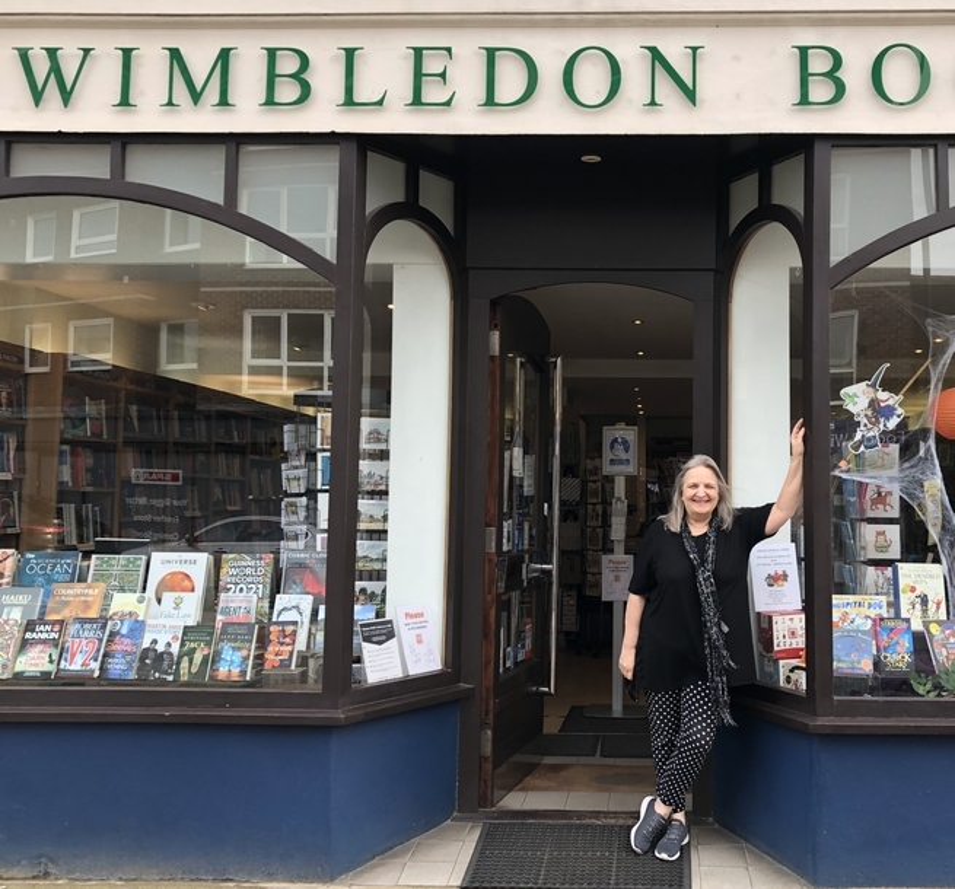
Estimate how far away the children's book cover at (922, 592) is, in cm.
439.5
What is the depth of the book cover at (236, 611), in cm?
454.7
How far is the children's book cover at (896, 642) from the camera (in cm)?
428.5
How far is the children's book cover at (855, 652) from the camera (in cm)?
423.0
